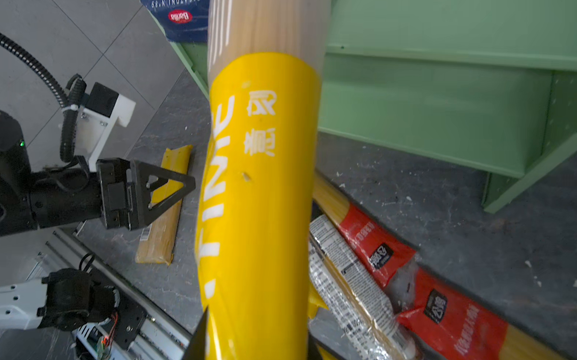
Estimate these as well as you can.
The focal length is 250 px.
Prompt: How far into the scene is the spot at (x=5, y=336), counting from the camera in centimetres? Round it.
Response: 51 cm

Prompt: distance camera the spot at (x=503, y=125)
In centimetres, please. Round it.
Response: 36 cm

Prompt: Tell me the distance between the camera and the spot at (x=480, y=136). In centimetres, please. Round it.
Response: 36 cm

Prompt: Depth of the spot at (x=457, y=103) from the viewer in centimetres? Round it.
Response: 38 cm

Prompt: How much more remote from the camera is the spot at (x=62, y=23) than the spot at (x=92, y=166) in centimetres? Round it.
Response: 27 cm

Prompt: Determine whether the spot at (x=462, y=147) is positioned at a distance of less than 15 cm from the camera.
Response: no

